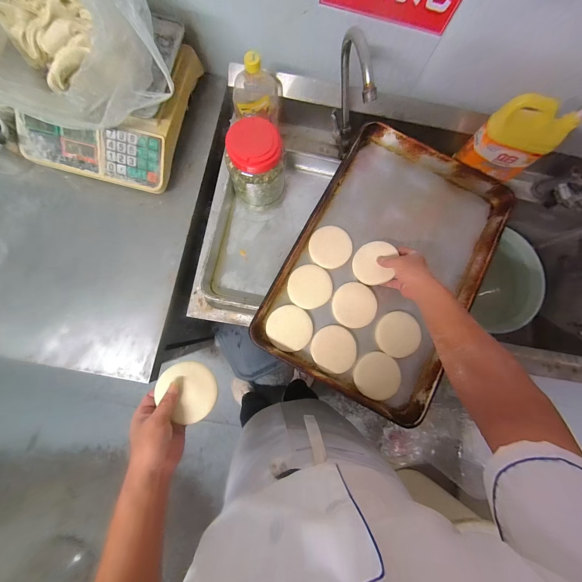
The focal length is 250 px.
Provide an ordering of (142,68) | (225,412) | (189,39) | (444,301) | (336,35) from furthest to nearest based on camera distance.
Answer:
(225,412) > (189,39) > (336,35) > (142,68) > (444,301)

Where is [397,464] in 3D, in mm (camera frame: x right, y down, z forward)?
(588, 955, 1381)

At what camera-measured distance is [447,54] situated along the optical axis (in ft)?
1.79

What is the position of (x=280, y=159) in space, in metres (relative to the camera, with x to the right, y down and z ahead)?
(-0.022, -0.276, 0.527)

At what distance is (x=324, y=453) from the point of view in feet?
1.44

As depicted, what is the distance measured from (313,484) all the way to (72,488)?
1.77 meters

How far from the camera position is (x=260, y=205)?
2.123 feet

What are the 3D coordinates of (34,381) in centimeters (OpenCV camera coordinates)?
(-135.6, 47.8, 132.4)

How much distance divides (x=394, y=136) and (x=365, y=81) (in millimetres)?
244

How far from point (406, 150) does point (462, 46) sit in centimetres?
20.4

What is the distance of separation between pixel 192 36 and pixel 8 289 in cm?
73.7

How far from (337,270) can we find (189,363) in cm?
37.0

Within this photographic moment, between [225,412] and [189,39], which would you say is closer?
[189,39]

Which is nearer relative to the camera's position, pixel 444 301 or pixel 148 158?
pixel 444 301

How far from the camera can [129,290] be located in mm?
589

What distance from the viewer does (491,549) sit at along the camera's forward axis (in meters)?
0.20

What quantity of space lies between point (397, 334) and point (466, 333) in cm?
18.4

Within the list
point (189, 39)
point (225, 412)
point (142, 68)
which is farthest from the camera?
point (225, 412)

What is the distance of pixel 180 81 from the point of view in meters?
0.58

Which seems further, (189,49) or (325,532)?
(189,49)

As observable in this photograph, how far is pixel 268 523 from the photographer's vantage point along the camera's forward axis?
0.28m

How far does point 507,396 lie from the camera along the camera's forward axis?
0.33 m

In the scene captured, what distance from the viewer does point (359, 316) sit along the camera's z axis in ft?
1.85
